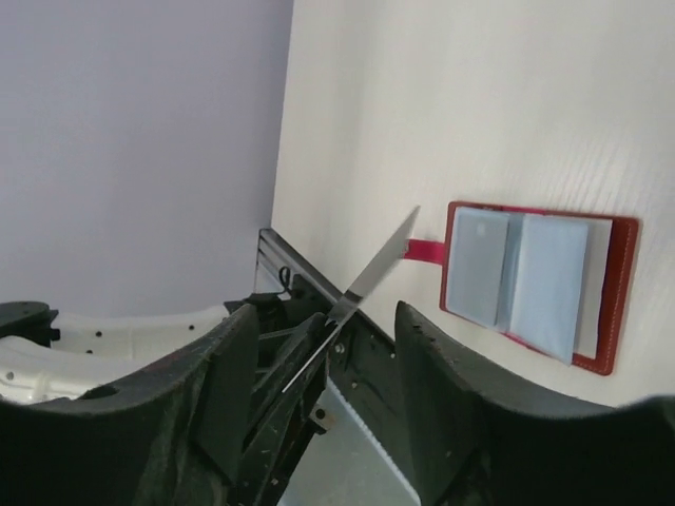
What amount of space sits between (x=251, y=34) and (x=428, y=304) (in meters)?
0.603

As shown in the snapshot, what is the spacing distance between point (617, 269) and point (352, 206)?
334mm

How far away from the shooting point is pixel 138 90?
690mm

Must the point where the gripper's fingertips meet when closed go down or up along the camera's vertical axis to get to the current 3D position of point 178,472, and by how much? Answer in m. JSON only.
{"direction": "down", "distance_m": 0.017}

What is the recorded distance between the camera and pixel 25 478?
40mm

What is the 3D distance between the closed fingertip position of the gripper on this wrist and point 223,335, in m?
0.049

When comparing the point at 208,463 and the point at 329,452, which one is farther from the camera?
the point at 329,452

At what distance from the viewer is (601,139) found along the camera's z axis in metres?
0.264

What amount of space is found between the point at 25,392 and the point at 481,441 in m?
0.406

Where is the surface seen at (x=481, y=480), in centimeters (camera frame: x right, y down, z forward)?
(2.3, 3.6, 6.6)

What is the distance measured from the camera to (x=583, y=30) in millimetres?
272

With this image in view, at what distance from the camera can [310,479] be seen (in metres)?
0.677

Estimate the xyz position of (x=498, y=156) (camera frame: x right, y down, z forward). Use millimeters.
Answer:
(132, -82, 336)

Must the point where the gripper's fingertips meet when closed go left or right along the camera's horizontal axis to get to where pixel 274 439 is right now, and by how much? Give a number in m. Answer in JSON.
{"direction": "left", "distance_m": 0.025}

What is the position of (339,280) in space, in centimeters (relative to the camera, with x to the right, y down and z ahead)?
(0.2, 3.4, 58.1)

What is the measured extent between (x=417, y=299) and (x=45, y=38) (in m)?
0.665

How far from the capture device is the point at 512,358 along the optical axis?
330 millimetres

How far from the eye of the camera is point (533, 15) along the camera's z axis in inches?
11.97

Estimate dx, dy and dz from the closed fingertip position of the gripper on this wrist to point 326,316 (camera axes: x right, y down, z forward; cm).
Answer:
(-0.1, 0.7, 3.6)

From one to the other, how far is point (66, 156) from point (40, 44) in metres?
0.165

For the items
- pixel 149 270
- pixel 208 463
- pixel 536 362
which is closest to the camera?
pixel 208 463

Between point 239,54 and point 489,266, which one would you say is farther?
point 239,54

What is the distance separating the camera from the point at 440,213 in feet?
1.306

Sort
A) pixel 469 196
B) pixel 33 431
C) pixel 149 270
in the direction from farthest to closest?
pixel 149 270 → pixel 469 196 → pixel 33 431

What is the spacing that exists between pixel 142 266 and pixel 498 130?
69.4 centimetres

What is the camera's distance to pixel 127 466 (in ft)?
0.180

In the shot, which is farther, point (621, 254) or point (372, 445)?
point (372, 445)
